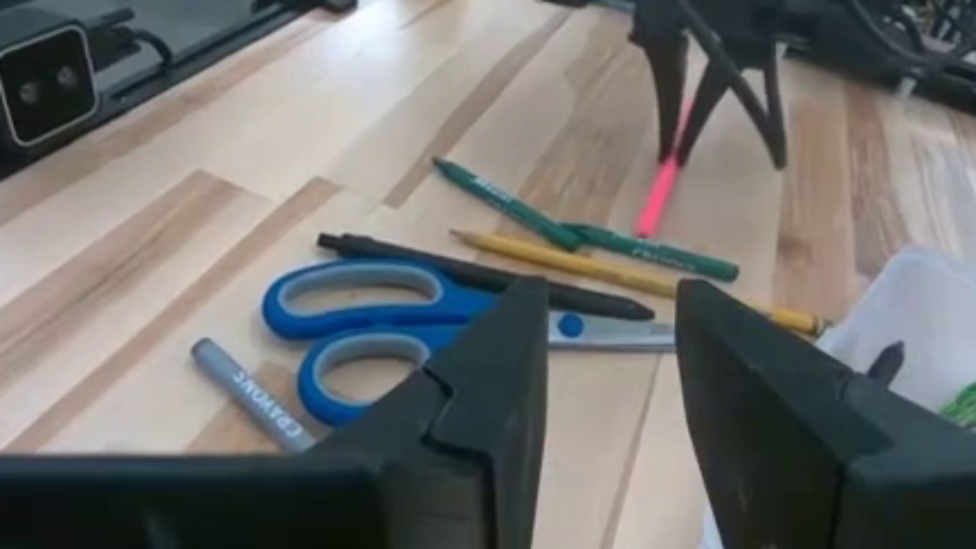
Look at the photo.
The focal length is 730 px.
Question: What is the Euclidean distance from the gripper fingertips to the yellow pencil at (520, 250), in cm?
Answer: The gap between the jaw tips and the yellow pencil at (520, 250) is about 22.3 cm.

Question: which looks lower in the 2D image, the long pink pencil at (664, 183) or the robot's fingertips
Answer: In the 2D image, the robot's fingertips appear lower than the long pink pencil at (664, 183).

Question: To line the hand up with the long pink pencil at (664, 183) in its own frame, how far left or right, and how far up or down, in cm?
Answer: The sideways and vertical offset from the gripper's axis to the long pink pencil at (664, 183) is 5.5 cm right and 8.8 cm down.

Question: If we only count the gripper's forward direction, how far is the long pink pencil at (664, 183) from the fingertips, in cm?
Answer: The along-axis distance from the fingertips to the long pink pencil at (664, 183) works out to 28.1 cm.

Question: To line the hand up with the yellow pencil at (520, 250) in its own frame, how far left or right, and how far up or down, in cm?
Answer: The sideways and vertical offset from the gripper's axis to the yellow pencil at (520, 250) is 2.1 cm left and 9.1 cm down.

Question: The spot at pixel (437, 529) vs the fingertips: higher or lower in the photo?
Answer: In the photo, the spot at pixel (437, 529) appears lower than the fingertips.

